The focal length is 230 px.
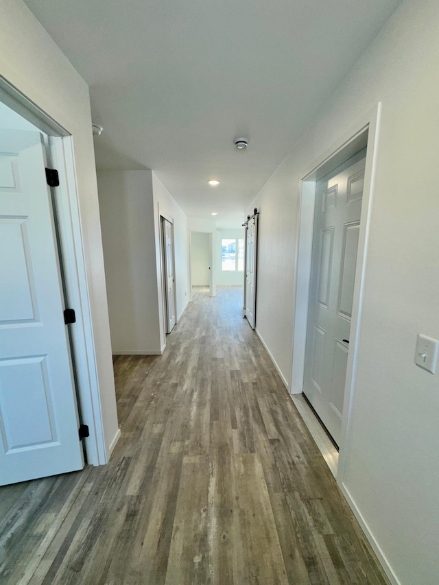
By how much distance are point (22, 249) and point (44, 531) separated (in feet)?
4.87

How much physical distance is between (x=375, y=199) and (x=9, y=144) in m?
1.83

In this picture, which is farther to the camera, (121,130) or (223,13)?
(121,130)

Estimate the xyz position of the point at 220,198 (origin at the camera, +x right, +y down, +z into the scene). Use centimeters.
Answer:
(2, -181, 436)

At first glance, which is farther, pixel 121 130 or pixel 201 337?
pixel 201 337

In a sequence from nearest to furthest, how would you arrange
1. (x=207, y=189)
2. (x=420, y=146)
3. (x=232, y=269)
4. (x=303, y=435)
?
(x=420, y=146) → (x=303, y=435) → (x=207, y=189) → (x=232, y=269)

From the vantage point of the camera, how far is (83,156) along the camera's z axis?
1370mm

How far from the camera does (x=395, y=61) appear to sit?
96 centimetres

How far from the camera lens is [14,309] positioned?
4.14 feet

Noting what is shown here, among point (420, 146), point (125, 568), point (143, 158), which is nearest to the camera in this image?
point (420, 146)

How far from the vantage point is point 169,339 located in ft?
12.7

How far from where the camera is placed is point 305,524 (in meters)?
1.21

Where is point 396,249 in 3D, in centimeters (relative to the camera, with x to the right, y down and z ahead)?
(75, -18, 96)

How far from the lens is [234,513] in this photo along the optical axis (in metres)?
1.25

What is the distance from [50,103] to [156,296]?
2.26m

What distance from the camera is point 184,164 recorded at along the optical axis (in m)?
2.62

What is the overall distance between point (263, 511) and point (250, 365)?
1.75 m

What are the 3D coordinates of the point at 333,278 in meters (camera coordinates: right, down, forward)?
(0.87, -0.10, 1.72)

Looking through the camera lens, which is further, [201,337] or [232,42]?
[201,337]

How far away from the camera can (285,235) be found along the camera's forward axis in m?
2.47

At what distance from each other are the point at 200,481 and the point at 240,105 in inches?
98.9

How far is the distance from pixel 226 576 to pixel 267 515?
1.11ft

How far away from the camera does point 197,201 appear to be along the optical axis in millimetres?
4586
